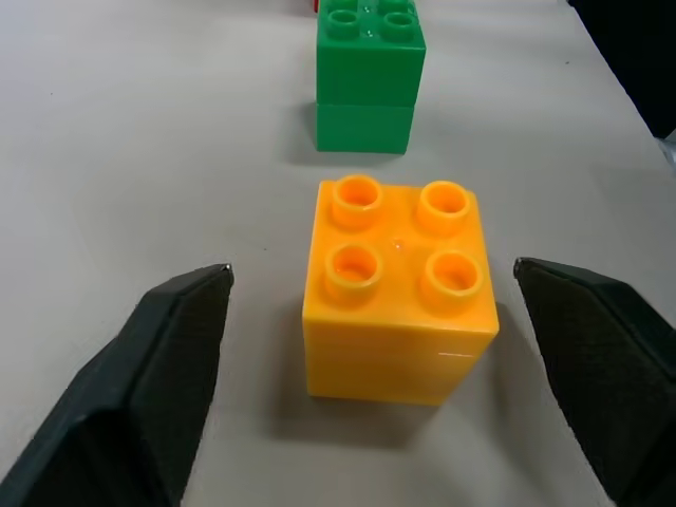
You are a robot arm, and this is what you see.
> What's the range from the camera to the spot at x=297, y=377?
The camera is 9.5 cm from the spot at x=297, y=377.
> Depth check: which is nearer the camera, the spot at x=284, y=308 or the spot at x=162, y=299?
the spot at x=162, y=299
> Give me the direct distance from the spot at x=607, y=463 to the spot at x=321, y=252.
5.9 cm
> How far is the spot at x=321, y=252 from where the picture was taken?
Depth: 7.6 cm.
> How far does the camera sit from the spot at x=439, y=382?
Maybe 8.0 cm.
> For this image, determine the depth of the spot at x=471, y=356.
It's 7.4 cm away.
